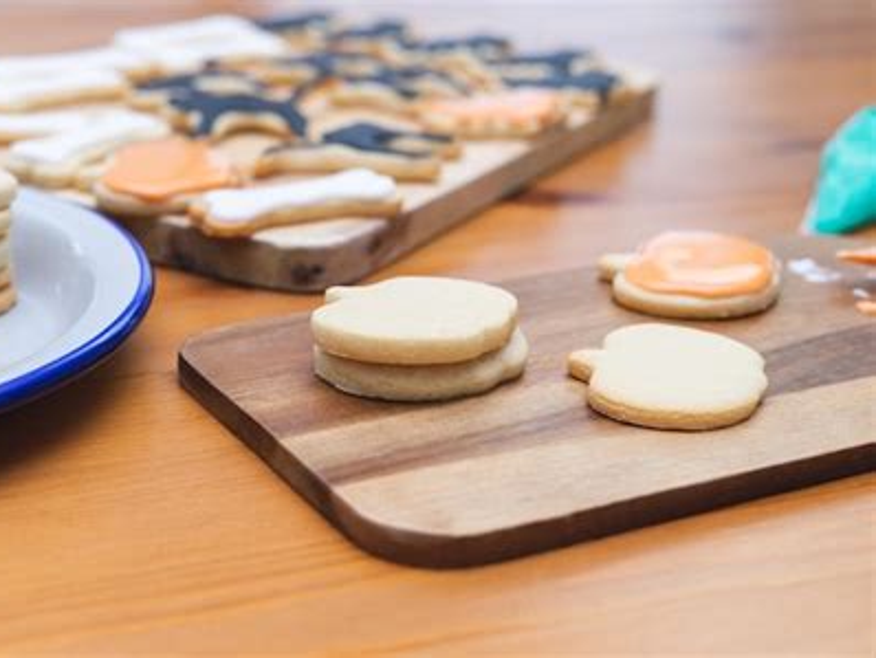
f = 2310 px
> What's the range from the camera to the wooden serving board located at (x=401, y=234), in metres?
approximately 0.95m
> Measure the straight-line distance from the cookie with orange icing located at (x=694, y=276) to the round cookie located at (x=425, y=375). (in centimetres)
approximately 15cm
